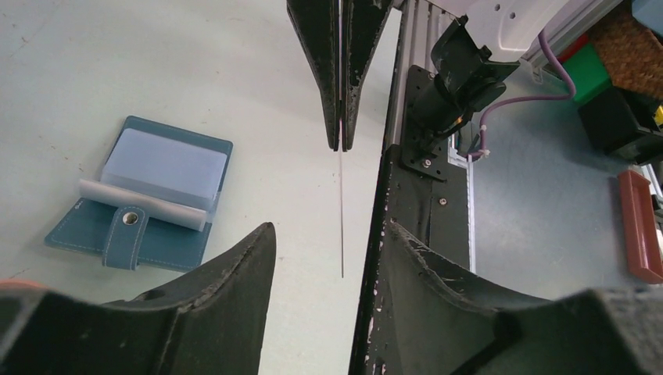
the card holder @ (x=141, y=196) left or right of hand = left
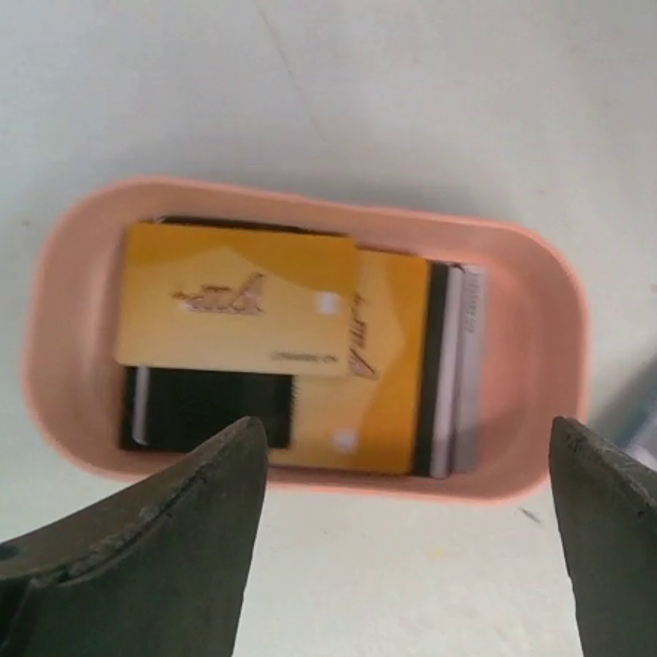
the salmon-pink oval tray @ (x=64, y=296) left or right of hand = left
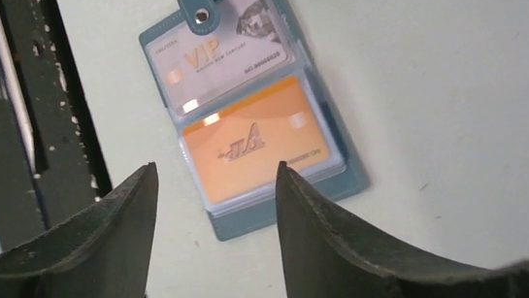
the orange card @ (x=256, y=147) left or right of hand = right
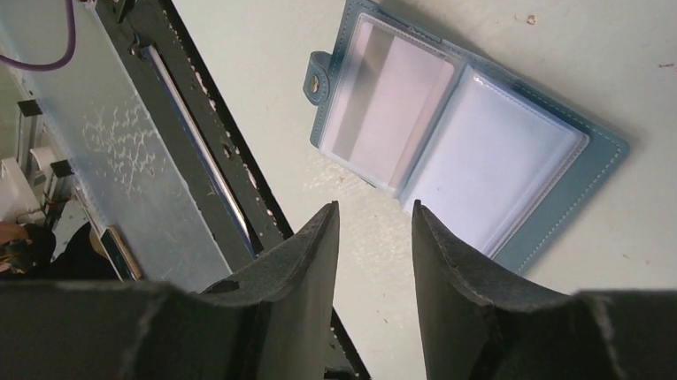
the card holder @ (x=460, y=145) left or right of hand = right
